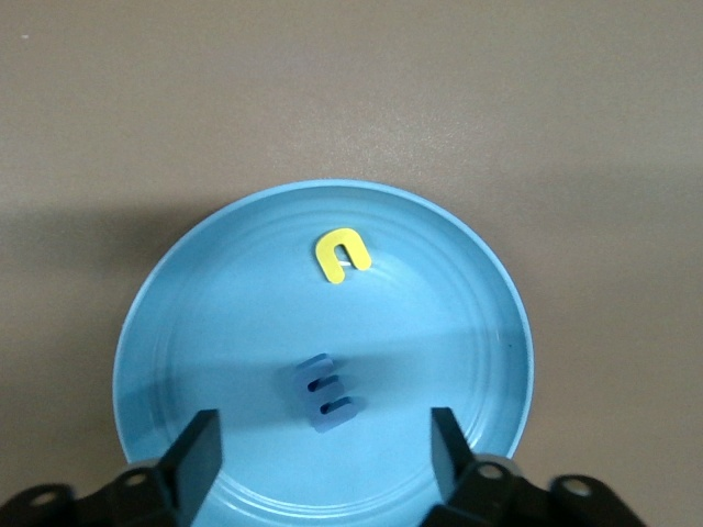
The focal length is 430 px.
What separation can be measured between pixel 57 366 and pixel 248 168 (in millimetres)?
133

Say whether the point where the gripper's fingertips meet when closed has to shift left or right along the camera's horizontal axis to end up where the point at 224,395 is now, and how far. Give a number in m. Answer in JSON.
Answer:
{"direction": "left", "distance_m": 0.053}

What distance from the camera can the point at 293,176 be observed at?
20.6 cm

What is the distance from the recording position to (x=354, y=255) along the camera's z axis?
20.5 cm

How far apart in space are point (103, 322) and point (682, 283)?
1.037ft

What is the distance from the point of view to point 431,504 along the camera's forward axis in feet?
0.741

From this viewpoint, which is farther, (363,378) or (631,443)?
(631,443)

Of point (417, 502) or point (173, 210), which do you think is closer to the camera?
point (173, 210)

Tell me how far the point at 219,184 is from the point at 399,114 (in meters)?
0.094

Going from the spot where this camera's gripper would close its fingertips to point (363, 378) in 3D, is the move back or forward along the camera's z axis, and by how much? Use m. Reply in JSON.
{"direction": "forward", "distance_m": 0.058}

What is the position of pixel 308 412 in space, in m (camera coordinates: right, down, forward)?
(-0.023, 0.074, 0.215)

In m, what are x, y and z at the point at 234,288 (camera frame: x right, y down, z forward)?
(-0.057, 0.011, 0.203)

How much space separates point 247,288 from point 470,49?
0.160 m

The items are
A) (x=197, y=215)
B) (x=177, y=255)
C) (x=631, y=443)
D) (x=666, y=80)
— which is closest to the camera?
(x=177, y=255)

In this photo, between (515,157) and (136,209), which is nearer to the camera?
(136,209)

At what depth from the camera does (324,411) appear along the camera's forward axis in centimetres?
21.8

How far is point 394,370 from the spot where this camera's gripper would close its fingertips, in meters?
0.068

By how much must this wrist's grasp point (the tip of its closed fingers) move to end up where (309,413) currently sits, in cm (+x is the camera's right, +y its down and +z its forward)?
(-1.2, 1.5, 5.1)

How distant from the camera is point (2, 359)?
20.0cm

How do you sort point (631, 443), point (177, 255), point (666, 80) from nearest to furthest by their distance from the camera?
point (177, 255) < point (666, 80) < point (631, 443)

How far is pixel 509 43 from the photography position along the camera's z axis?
21.1 centimetres

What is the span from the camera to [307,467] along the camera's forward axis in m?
0.222

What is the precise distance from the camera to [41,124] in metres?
0.187

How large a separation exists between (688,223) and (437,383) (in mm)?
171

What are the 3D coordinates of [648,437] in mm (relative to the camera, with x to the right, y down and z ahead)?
(181, 106, 259)

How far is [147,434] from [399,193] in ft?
0.528

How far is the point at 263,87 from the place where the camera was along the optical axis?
0.198m
